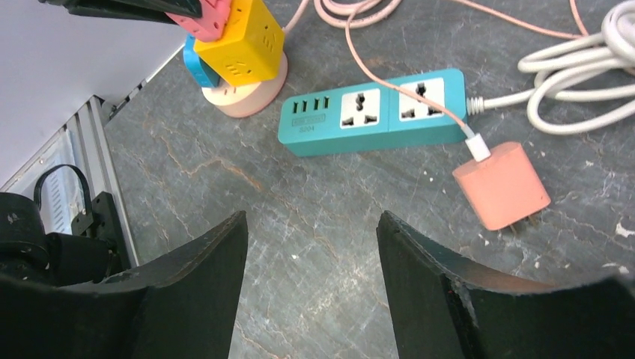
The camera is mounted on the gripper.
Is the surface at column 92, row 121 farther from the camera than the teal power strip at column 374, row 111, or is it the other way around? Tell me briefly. The surface at column 92, row 121 is the more distant one.
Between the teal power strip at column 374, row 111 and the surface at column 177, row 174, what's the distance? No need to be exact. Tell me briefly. Estimated: 251 mm.
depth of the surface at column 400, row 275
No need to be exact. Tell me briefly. 109 mm from the camera.
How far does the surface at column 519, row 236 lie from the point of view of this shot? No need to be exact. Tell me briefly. That's 218 mm.
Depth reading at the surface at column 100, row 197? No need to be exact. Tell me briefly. Close to 421 mm.
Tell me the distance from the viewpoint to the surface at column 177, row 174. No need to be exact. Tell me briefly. I'd say 386 mm.
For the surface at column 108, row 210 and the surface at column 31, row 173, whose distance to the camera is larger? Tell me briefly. The surface at column 31, row 173 is further away.
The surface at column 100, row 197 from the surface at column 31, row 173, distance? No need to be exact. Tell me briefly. It's about 232 mm.
